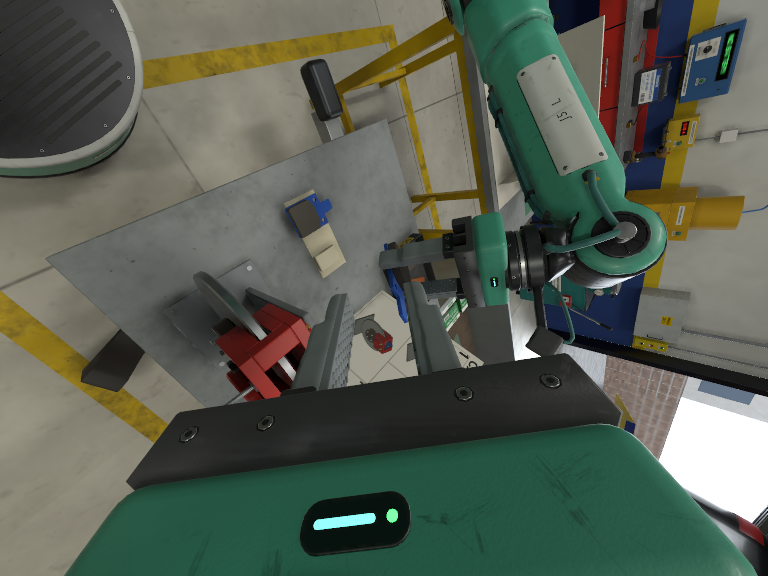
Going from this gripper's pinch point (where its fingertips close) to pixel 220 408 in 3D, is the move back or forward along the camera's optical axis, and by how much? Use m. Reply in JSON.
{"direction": "back", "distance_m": 0.086}

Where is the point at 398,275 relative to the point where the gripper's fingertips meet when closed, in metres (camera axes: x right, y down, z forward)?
(0.020, -0.023, 0.156)

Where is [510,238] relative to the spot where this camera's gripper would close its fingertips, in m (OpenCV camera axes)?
(0.129, -0.058, 0.113)

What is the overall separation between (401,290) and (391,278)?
0.035 meters

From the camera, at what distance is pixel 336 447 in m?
0.062

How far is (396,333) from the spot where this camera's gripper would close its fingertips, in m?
0.501

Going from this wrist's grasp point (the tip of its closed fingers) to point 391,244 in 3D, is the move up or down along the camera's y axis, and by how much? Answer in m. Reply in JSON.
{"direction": "up", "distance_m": 0.061}

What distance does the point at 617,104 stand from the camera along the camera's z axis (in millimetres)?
1942

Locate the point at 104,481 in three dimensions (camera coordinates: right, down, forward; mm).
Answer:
(-988, 684, 988)

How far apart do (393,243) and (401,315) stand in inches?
3.59

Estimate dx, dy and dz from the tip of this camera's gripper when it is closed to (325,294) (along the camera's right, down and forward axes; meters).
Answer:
(-0.126, 0.006, 0.454)

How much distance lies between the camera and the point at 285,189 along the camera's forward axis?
0.520 meters

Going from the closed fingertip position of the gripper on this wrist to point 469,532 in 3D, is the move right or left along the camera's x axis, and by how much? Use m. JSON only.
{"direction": "right", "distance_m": 0.017}

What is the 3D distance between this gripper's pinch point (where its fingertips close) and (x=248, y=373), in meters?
0.175

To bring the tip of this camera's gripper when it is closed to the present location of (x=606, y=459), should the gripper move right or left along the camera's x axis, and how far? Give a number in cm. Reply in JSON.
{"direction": "right", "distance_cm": 4.3}

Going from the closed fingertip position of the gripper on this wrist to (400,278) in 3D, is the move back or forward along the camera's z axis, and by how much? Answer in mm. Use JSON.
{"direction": "forward", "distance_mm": 158}

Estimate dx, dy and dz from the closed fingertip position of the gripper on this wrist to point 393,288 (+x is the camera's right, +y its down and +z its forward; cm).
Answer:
(1.4, -0.8, 13.7)

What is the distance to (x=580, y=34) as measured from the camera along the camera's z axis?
2.178ft

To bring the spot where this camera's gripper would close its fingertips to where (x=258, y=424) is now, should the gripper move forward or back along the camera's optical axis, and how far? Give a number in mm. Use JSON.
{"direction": "back", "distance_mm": 94}
